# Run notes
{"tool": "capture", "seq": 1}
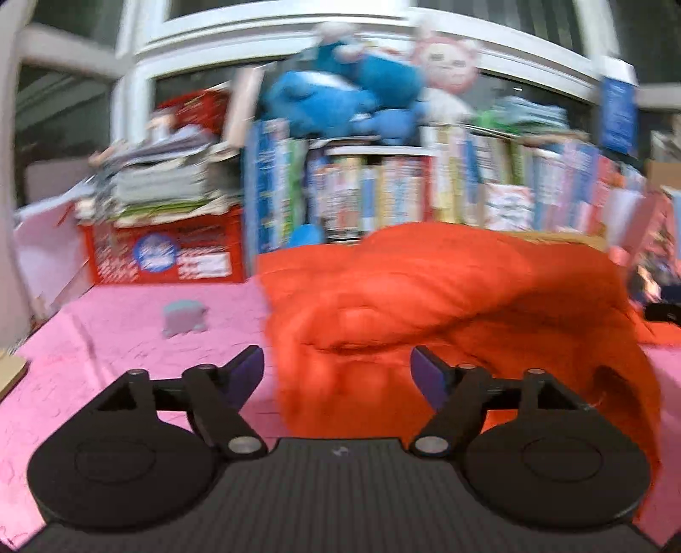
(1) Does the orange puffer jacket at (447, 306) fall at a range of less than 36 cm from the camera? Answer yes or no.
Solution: yes
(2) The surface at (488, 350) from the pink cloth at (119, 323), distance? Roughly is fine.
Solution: 49 cm
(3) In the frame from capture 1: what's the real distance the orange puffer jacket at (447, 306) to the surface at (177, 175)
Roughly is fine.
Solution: 45 cm
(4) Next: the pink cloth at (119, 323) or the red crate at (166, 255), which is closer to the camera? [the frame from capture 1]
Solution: the pink cloth
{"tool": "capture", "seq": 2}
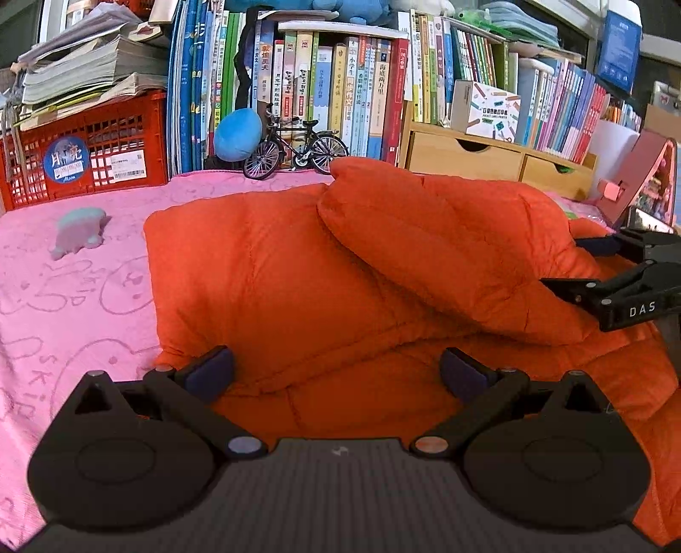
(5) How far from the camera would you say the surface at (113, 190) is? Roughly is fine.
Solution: 38 cm
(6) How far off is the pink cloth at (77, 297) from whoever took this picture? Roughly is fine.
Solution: 18 cm
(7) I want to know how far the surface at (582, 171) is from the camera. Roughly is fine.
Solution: 52 cm
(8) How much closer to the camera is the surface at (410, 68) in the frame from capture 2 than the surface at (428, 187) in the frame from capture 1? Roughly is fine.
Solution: 11 cm
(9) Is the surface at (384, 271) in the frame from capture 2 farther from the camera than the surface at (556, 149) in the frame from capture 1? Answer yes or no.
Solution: no
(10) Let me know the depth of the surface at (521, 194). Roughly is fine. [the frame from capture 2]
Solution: 24 cm
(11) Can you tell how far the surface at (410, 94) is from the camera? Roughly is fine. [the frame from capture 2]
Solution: 48 cm
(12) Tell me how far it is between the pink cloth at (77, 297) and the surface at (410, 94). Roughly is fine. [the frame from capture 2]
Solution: 55 cm
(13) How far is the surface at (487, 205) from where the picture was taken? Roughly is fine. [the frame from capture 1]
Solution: 57 cm
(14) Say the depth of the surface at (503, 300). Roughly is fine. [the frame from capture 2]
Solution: 14 cm
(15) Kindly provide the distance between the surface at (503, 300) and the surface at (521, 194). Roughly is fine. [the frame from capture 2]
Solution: 16 cm
